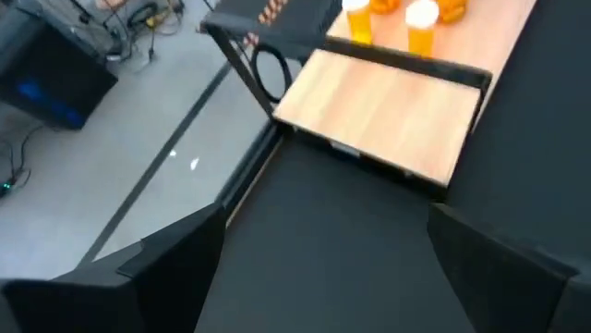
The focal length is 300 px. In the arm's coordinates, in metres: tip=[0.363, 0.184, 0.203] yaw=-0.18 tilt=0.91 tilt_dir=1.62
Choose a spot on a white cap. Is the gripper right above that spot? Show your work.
White cap: pixel (421, 17)
Spot straight below the gripper: (370, 295)
Error right in the picture ≈ 0.079 m
Error up in the picture ≈ 0.204 m
Picture right, in the arm's axes = (cos(yaw), sin(yaw)) = (cos(-0.18), sin(-0.18)) = (0.984, -0.179)
Picture up, in the arm's axes = (-sin(yaw), cos(yaw)) = (0.179, 0.984)
Move = error right × picture right + error up × picture up = 0.079 × (0.984, -0.179) + 0.204 × (0.179, 0.984) = (0.114, 0.187) m
New position = tip + move = (0.363, 0.184) + (0.114, 0.187) = (0.477, 0.371) m
Length of the move = √(0.114² + 0.187²) = 0.219 m
Lined up (within 0.02 m)? 0.219 ≥ 0.02, so no
